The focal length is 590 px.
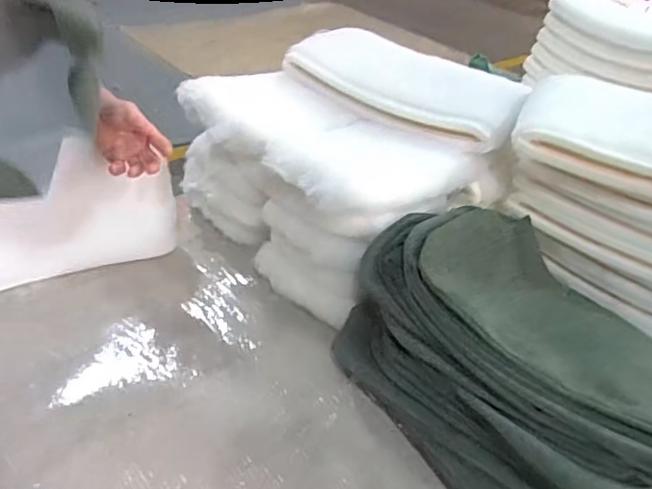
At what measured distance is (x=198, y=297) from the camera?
38.48 inches

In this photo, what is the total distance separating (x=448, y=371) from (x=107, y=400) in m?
0.462

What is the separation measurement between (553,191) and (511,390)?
0.409 meters

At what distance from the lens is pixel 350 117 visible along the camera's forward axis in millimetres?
1048

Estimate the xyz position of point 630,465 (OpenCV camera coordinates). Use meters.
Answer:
(0.318, 0.231, 0.613)

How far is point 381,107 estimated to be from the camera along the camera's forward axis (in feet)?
3.422

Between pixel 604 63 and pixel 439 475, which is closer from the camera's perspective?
pixel 439 475

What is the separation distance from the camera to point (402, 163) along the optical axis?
0.928m

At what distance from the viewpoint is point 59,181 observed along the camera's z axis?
922 mm

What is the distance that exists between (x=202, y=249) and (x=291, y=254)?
208 millimetres

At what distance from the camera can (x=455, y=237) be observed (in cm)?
80.6

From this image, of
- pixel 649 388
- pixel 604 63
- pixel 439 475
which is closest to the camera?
pixel 649 388

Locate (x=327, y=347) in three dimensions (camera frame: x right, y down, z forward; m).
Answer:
(0.003, 0.157, 0.896)

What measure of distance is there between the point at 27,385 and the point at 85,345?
98 millimetres

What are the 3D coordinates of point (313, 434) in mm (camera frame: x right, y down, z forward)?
(-17, 258, 794)

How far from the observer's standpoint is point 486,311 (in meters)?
0.750

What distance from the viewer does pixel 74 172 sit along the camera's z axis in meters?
0.925

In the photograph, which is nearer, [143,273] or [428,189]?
[428,189]

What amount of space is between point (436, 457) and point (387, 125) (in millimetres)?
551

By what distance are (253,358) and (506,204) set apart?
496 millimetres

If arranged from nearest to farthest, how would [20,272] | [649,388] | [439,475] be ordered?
[649,388], [439,475], [20,272]

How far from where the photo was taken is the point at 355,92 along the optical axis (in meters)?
1.076

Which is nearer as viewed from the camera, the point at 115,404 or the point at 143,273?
the point at 115,404
